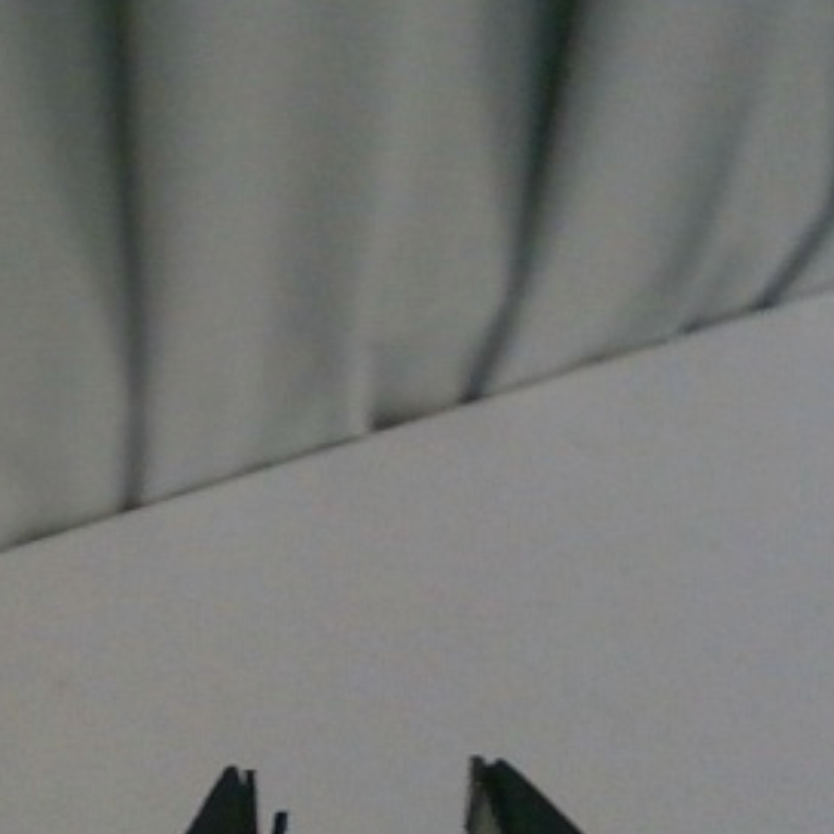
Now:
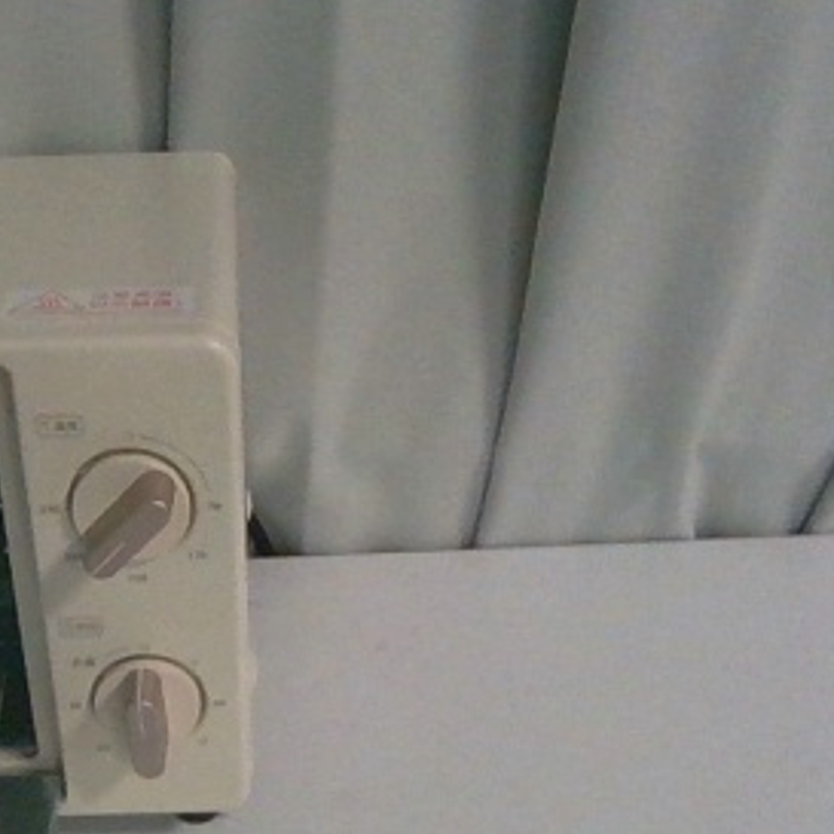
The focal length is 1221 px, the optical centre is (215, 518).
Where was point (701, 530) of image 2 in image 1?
[374, 422]
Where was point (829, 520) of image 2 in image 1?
[500, 380]
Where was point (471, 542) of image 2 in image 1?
[133, 501]
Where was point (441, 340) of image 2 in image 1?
[46, 298]
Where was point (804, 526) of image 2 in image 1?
[477, 391]
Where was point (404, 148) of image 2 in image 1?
out of view
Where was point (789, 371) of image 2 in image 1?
[443, 241]
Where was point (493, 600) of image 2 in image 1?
[175, 574]
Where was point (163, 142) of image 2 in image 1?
out of view
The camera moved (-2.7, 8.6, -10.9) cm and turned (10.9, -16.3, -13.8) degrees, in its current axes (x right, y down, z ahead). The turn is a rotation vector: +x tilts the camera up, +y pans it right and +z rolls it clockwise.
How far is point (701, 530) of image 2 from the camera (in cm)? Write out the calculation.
Same point in image 1: (374, 422)
Lens distortion: small
Without the rotation = (374, 422) rotated by (-10.9, 16.3, 13.8) degrees = (743, 745)
Disparity in y = 745 - 530 = 215 px
Pixels from centre = 745 - 518 = 227 px
Depth = (focal length · move down - pixels from centre · move ahead) / disparity = (1221 · 8.6 - 227 · (-10.9)) / 215 = (10500.6 - (-2474.3)) / 215 = 12974.9 / 215 = 60.3 cm
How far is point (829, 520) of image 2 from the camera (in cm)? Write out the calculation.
Same point in image 1: (500, 380)
Lens distortion: small
Without the rotation = (500, 380) rotated by (-10.9, 16.3, 13.8) degrees = (902, 736)
Disparity in y = 736 - 520 = 216 px
Pixels from centre = 736 - 518 = 218 px
Depth = (focal length · move down - pixels from centre · move ahead) / disparity = (1221 · 8.6 - 218 · (-10.9)) / 216 = (10500.6 - (-2376.2)) / 216 = 12876.8 / 216 = 59.6 cm
